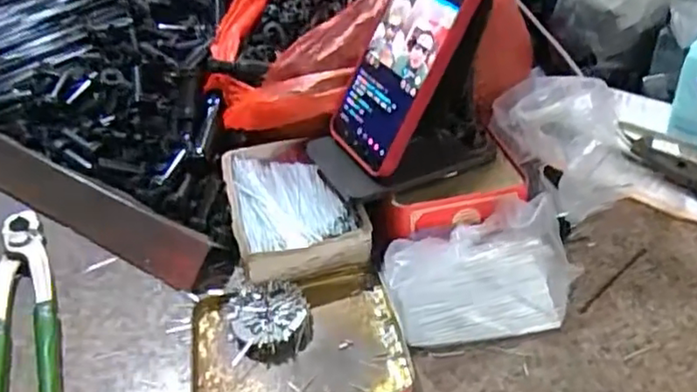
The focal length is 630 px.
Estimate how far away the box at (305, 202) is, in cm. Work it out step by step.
Edge pixels: (231, 226), (372, 226)
Actual span ≈ 10.2 cm
Span in the image = 372 - 231 = 141 px
Depth = focal length × actual span / span in the image = 630 × 10.2 / 141 = 45.6 cm
